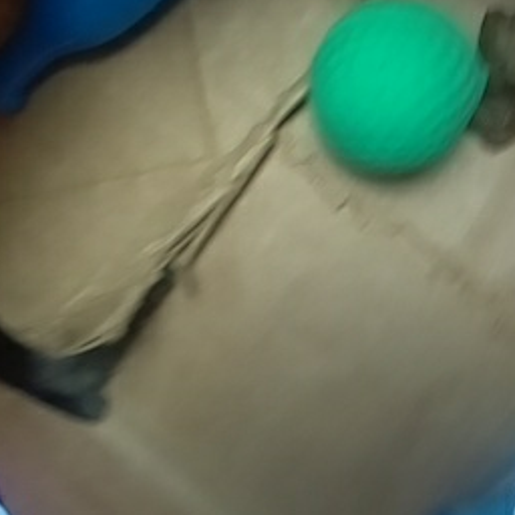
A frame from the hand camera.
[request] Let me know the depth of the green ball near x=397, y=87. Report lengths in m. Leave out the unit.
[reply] 0.14
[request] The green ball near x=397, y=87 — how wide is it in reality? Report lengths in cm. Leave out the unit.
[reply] 4
